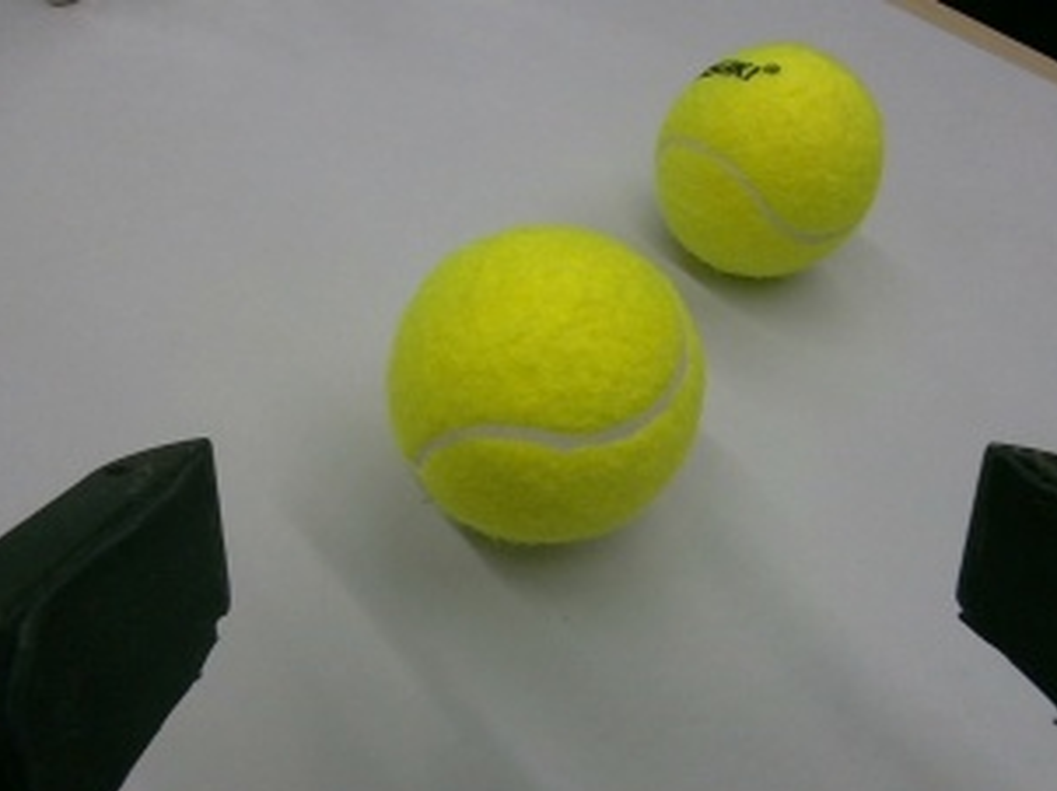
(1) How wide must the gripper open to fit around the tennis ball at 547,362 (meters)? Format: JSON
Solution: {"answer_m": 0.060}
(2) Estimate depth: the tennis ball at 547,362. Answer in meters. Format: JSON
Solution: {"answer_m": 0.132}
